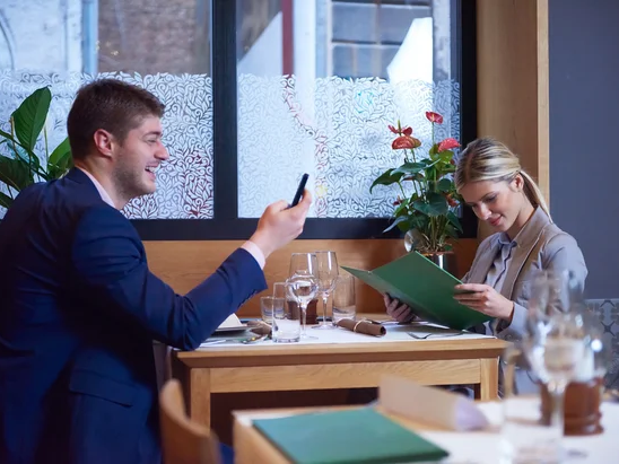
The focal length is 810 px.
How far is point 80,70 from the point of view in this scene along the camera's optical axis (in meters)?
3.10

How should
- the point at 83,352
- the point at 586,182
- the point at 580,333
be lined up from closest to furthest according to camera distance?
1. the point at 580,333
2. the point at 83,352
3. the point at 586,182

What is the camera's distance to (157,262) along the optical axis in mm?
3097

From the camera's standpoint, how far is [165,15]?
317 cm

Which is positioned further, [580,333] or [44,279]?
[44,279]

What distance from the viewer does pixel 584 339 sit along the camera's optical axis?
1.08m

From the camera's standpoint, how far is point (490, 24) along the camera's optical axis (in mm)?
3248

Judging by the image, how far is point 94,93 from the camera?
75.7 inches

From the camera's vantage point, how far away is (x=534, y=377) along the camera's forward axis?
3.44ft

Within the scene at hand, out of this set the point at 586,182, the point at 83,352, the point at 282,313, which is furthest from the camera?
the point at 586,182

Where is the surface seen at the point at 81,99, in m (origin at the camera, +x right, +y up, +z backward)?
(-0.54, 0.31, -1.92)

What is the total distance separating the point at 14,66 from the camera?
3.05 metres

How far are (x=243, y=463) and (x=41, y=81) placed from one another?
2333 mm

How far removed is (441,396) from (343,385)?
914mm

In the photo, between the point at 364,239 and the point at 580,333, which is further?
the point at 364,239

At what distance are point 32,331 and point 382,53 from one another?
2.08 meters

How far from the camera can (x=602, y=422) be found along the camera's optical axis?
1.17 m

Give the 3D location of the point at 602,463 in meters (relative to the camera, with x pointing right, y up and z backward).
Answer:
(0.36, -0.28, -0.98)

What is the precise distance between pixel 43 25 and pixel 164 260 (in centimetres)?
101

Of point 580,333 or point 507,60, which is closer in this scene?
point 580,333

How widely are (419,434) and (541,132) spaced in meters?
1.92

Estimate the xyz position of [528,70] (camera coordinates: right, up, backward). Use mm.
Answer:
(790, 583, -2906)

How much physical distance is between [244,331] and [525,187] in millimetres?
1023
